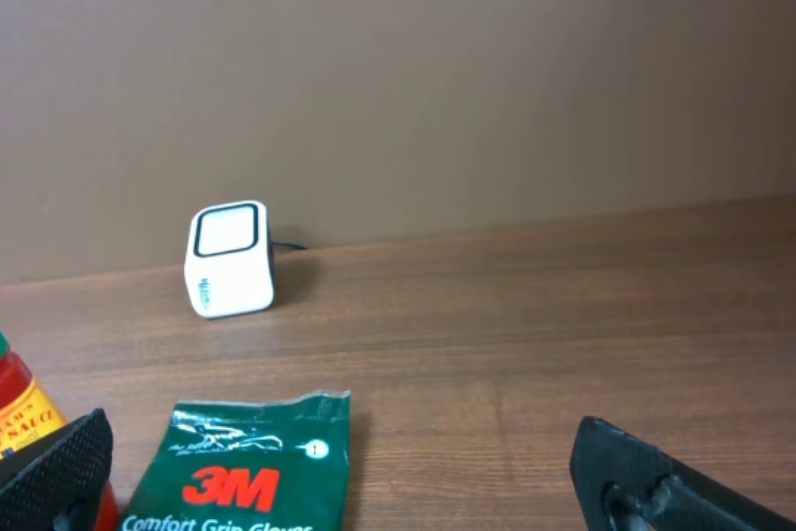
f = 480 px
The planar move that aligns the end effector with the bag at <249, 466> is 6.0 cm left and 17.5 cm down.
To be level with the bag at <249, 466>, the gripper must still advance 15.3 cm.
